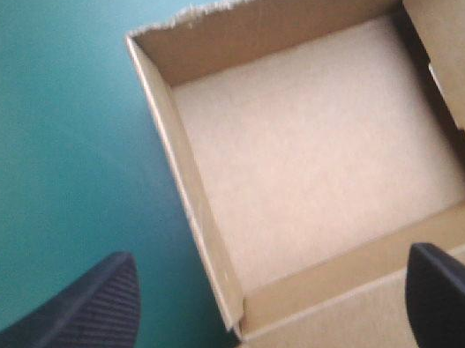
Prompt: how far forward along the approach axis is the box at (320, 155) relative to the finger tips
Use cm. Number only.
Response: 22.9

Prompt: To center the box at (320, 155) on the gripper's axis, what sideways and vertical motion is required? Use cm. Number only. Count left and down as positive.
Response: (-4.3, 4.6)

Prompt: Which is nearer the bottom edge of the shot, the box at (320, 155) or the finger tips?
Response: the finger tips

